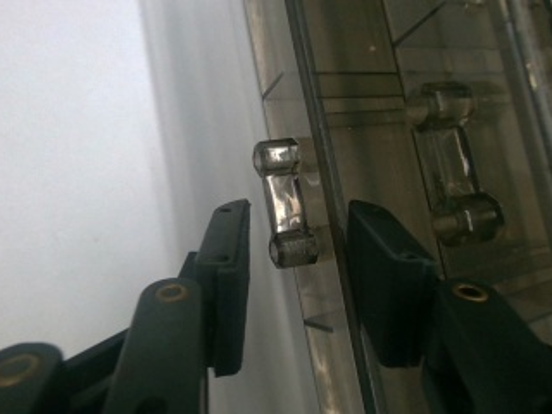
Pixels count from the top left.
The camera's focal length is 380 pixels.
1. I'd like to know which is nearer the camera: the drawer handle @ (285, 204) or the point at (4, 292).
Going with the drawer handle @ (285, 204).
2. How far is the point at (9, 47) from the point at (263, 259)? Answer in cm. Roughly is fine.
Around 12 centimetres, point to point.
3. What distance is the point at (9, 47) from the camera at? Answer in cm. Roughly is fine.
Roughly 13 centimetres from the viewpoint.
